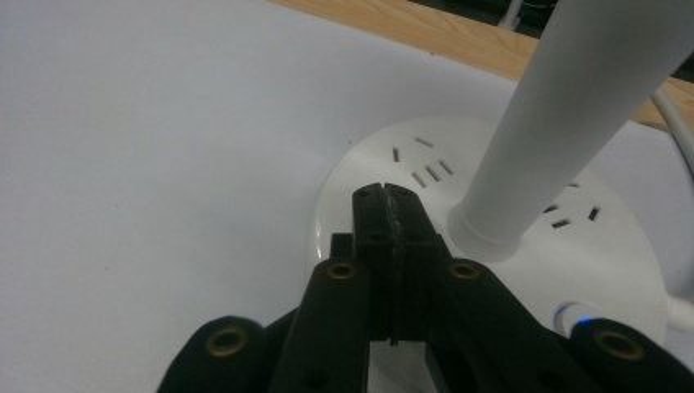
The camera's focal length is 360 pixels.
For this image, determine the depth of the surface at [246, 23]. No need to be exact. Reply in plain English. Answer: The surface at [246, 23] is at a depth of 245 millimetres.
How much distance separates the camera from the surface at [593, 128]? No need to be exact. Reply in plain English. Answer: The distance from the camera to the surface at [593, 128] comes out to 71 millimetres.
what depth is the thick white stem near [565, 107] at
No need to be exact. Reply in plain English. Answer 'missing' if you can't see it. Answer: By my estimate, the thick white stem near [565, 107] is 69 millimetres from the camera.
